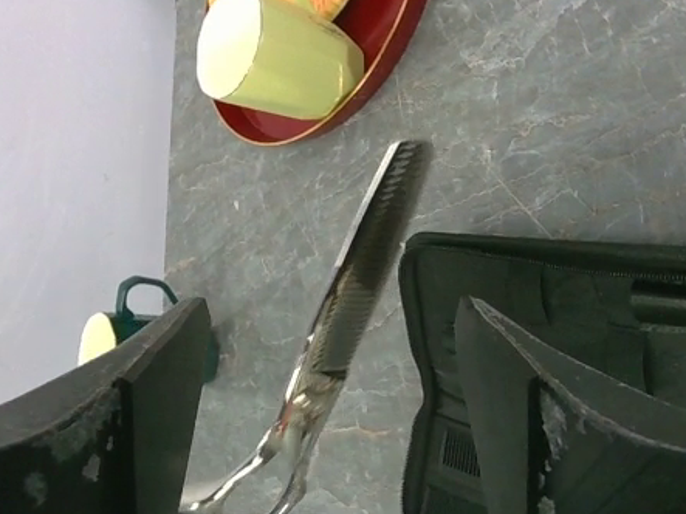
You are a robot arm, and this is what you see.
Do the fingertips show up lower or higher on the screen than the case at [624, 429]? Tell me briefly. In the image, the fingertips appear higher than the case at [624, 429].
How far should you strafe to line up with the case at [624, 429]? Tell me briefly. Maybe 3.5 cm right.
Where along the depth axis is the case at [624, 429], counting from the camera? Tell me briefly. Approximately 7.1 cm.
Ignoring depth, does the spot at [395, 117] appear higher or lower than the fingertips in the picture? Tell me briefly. In the picture, the spot at [395, 117] appears higher than the fingertips.
